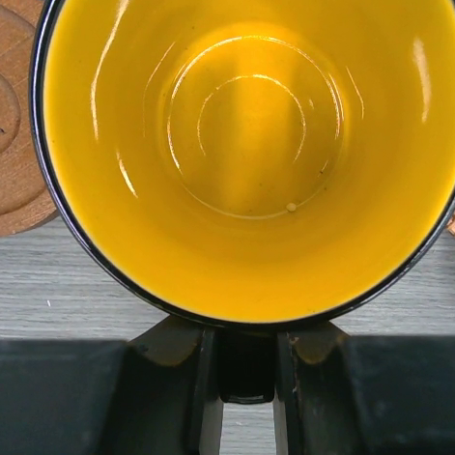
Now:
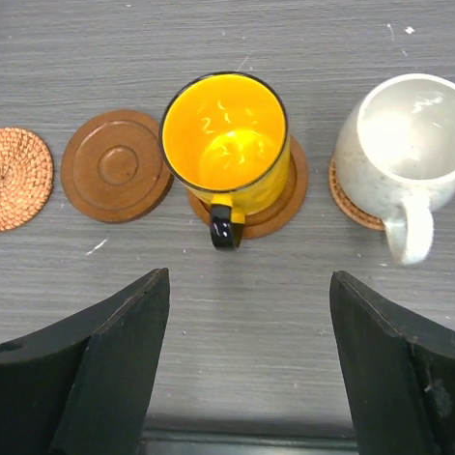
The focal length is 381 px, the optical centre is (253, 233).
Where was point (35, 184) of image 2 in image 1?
out of view
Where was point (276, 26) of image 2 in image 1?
out of view
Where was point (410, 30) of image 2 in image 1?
out of view
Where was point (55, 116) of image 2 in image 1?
out of view
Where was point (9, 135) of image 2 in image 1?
out of view
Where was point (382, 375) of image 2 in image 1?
on the gripper
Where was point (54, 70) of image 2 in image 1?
out of view
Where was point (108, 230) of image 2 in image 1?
out of view
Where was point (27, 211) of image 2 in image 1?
out of view
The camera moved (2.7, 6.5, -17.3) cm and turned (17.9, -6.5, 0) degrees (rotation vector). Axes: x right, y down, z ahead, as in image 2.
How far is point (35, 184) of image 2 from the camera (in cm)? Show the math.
Match in image 1: out of view, so can't triangulate
Depth ≈ 36.1 cm
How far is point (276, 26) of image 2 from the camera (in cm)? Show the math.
Match in image 1: out of view, so can't triangulate
Depth ≈ 37.0 cm
